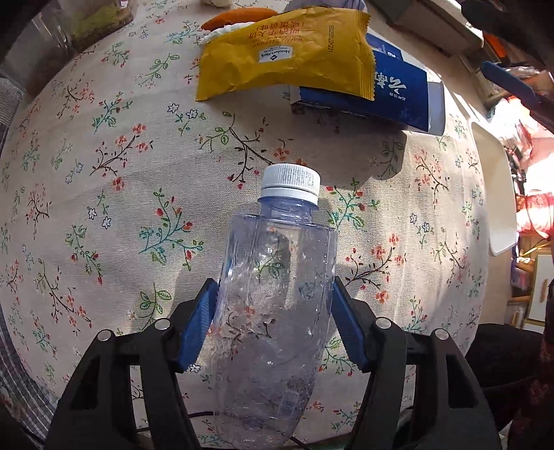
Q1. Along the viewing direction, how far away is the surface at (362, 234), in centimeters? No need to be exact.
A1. ~15 cm

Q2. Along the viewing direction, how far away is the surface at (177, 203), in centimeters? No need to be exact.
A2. ~13 cm

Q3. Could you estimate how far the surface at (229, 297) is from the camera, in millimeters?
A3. ~99 mm

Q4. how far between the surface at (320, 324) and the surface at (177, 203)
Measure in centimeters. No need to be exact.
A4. ~11 cm

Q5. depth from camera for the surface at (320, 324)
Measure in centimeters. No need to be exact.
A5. ~10 cm

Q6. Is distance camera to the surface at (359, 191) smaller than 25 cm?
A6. Yes

